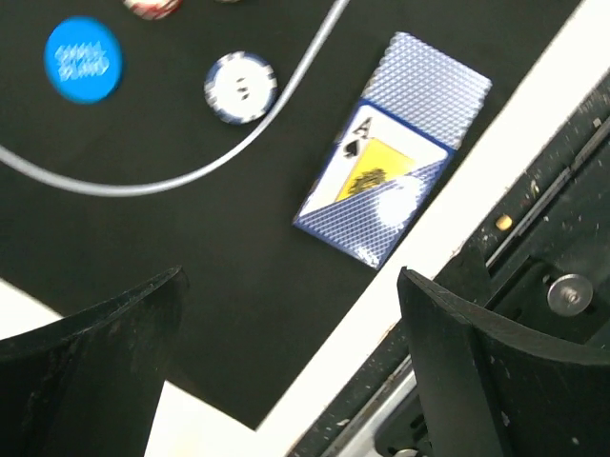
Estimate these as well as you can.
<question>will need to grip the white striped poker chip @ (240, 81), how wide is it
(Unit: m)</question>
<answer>0.044 m</answer>
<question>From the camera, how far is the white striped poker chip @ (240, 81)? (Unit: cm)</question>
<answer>22.9 cm</answer>
